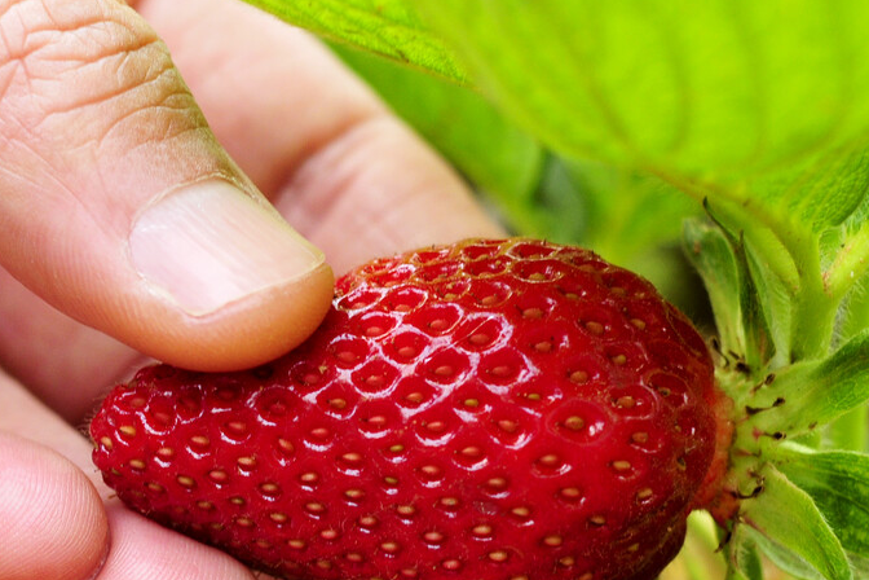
Tell which is farther away: the green calyx at [798, 453] or the green serrated leaf at [702, 51].
Depth comparison of the green calyx at [798, 453] and the green serrated leaf at [702, 51]: the farther is the green calyx.
What's the range from the camera to the ripe strawberry at [449, 442]? Answer in cm.
The camera sees the ripe strawberry at [449, 442] at a depth of 15.3 cm.
